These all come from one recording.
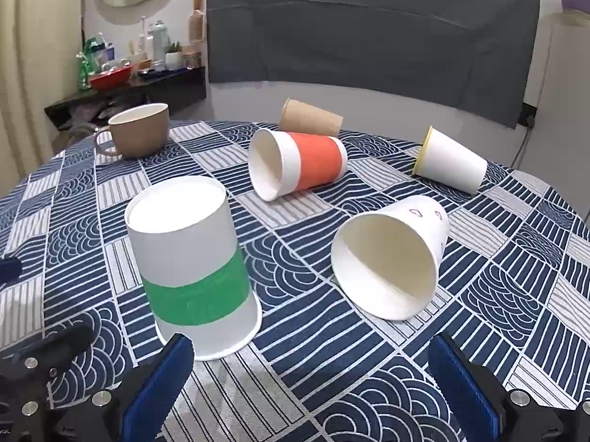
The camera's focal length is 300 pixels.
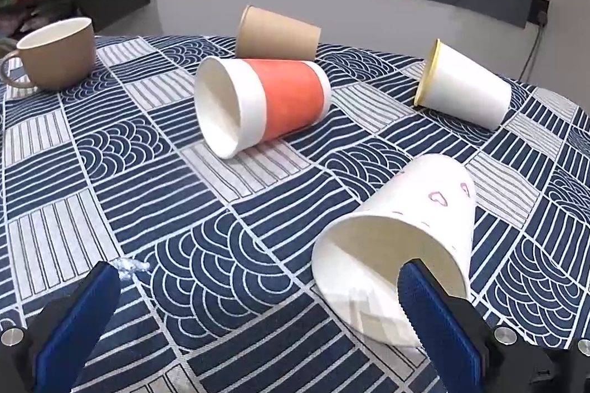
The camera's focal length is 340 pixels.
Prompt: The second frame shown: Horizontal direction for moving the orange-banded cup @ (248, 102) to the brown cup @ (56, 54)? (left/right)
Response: left

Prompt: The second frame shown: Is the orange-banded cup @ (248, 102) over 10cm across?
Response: No

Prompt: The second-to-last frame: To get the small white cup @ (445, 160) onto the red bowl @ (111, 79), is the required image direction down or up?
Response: up

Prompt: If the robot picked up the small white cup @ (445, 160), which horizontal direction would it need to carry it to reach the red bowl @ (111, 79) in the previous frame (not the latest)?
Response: left

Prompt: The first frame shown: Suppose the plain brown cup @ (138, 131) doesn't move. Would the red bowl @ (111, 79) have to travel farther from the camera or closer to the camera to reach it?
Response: closer

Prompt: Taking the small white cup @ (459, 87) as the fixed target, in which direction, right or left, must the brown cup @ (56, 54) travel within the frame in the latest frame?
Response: right

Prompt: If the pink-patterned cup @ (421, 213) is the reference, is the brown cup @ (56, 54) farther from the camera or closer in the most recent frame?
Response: farther

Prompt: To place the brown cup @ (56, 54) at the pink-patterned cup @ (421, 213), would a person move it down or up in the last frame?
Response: down

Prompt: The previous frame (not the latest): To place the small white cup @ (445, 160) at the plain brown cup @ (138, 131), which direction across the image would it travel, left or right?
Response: left

